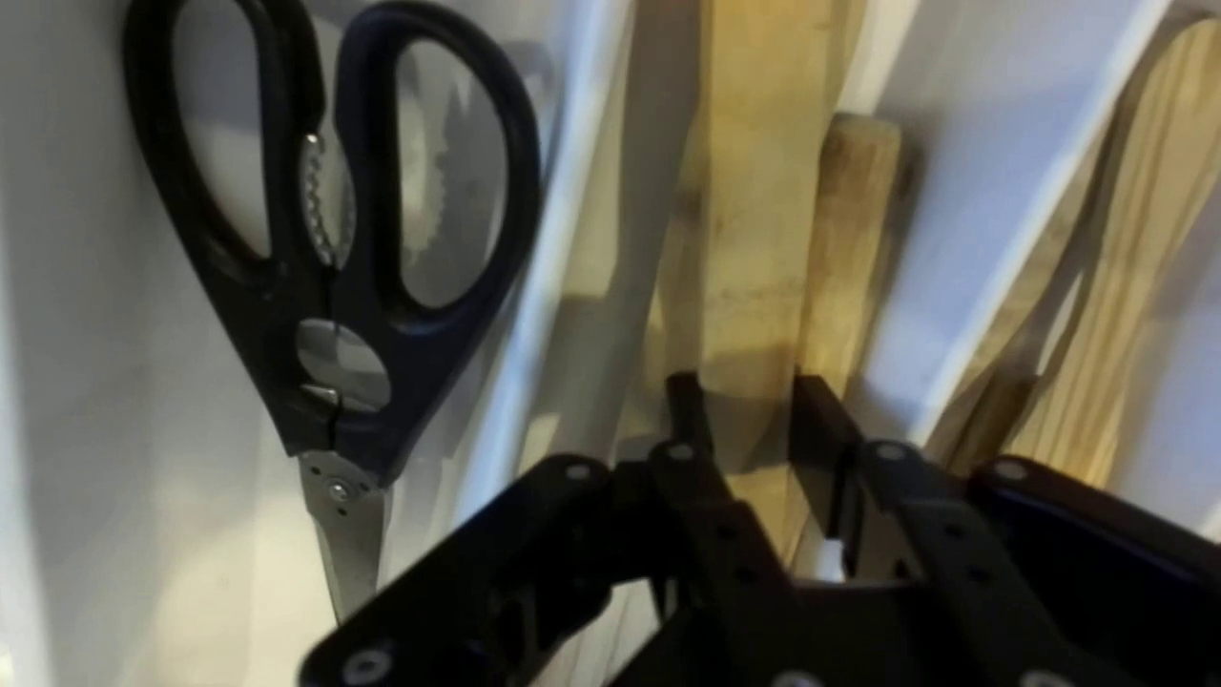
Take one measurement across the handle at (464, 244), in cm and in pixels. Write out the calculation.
True size ≈ 3.7 cm
Endpoints: (351, 242), (530, 246)
Apparent size = √((530 − 351)² + (246 − 242)²) = 179 px
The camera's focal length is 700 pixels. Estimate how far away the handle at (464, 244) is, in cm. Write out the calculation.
Distance from the camera = focal length × true size ÷ apparent size = 700 × 3.7 ÷ 179 = 14.5 cm
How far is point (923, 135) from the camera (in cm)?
16.0
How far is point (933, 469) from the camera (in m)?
0.12
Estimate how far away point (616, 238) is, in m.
0.16
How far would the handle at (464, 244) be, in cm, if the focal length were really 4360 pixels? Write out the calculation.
Distance from the camera = focal length × true size ÷ apparent size = 4360 × 3.7 ÷ 179 = 90.1 cm
